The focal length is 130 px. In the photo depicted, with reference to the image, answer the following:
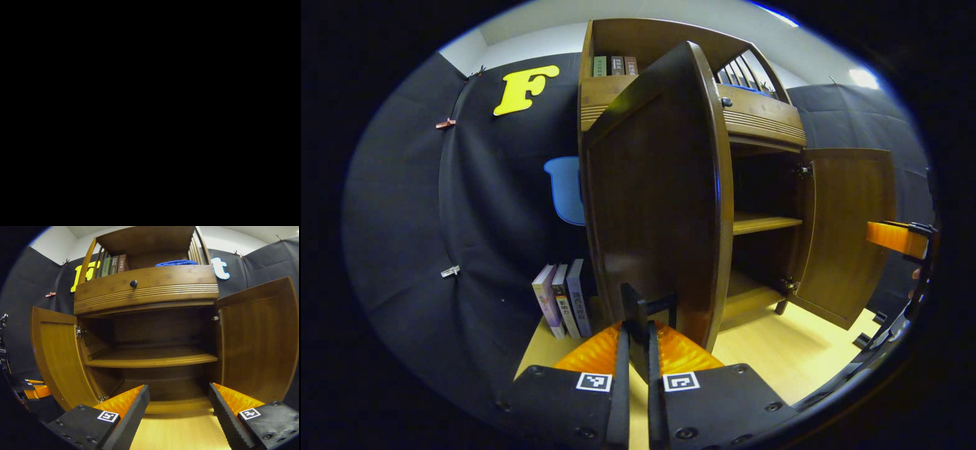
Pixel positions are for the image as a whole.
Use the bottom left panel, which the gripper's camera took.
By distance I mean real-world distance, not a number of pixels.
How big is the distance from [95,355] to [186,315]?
225 mm

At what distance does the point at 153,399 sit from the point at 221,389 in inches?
7.22

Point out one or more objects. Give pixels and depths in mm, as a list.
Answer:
- round knob (133, 284): 138 mm

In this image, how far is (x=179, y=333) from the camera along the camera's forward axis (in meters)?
0.285

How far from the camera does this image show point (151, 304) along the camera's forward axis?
148mm

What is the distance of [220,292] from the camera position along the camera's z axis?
11.99 inches

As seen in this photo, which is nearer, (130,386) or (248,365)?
(248,365)

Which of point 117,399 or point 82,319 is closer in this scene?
point 117,399

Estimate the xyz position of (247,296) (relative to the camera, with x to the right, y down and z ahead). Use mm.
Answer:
(84, -42, 76)

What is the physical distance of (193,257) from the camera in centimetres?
20.0

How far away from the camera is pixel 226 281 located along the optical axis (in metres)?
0.297

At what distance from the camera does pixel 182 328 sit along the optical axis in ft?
0.927

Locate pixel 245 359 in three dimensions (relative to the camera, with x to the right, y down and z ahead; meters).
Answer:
(0.095, 0.027, 0.095)

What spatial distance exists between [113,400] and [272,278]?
18.16 inches

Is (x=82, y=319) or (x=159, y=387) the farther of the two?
(x=159, y=387)

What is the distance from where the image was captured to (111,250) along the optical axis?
0.220 m

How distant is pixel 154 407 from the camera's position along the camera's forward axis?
0.690ft

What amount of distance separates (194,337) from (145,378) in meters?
0.185
